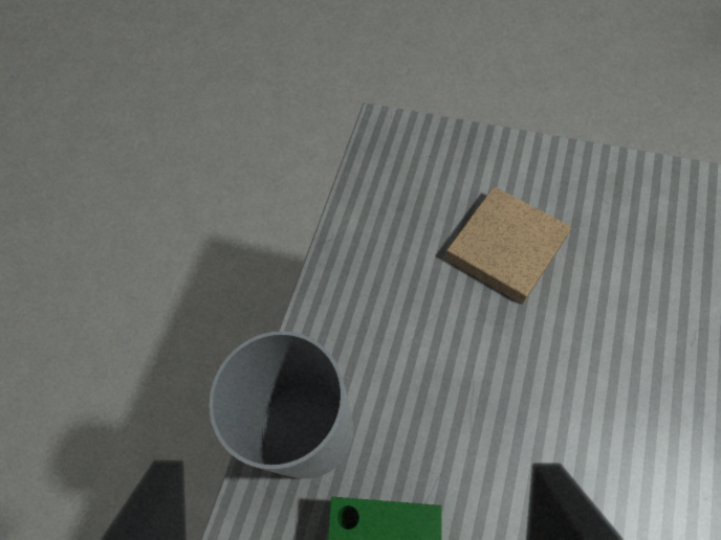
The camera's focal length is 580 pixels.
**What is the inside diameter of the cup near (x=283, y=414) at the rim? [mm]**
86

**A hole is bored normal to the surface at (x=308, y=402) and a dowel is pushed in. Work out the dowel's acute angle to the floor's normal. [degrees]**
0

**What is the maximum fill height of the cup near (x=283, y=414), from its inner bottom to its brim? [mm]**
122

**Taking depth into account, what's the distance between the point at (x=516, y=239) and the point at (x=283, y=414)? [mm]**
260

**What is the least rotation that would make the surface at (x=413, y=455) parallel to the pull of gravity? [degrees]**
90

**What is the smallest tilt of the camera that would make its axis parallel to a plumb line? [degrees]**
25

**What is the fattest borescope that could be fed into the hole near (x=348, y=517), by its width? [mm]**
16

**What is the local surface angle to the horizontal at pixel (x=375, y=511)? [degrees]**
0

